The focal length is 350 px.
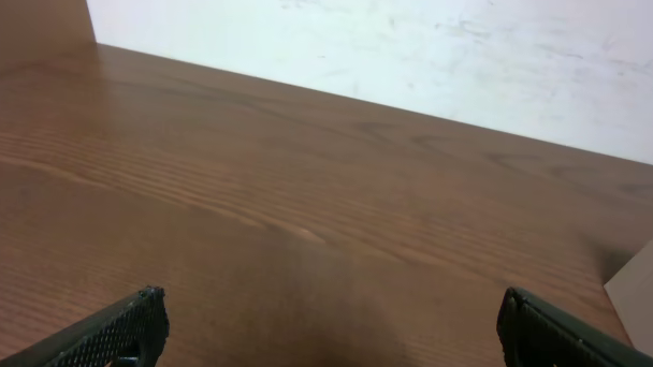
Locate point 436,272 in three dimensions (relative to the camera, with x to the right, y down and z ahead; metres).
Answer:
(0.101, 0.082, 0.321)

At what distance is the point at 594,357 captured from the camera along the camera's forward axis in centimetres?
6.4

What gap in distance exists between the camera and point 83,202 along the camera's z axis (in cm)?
32.7

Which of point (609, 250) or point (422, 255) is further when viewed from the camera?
point (609, 250)

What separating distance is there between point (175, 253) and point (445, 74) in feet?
1.56

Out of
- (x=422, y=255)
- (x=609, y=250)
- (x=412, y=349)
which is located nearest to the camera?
(x=412, y=349)

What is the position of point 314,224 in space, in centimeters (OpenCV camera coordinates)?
(-1.2, 4.1, 34.8)

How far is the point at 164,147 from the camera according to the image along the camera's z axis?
416 millimetres

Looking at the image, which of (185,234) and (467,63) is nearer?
(185,234)

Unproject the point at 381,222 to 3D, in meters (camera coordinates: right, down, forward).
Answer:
(0.058, 0.041, 0.365)

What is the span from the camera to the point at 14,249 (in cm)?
27.6

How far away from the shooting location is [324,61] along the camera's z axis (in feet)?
1.93

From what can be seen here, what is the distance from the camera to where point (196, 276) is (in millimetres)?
281

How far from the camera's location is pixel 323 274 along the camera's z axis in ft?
0.99

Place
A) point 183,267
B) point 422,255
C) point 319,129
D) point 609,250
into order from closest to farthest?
point 183,267 → point 422,255 → point 609,250 → point 319,129

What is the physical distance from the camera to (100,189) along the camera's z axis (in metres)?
0.34

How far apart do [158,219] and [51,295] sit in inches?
3.85

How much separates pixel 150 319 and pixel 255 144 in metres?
0.37

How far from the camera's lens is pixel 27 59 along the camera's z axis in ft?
1.78

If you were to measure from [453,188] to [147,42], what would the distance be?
59.1 cm

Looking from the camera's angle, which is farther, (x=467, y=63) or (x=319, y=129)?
(x=467, y=63)

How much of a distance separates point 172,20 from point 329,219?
48.7cm

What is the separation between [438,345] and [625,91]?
1.694 feet
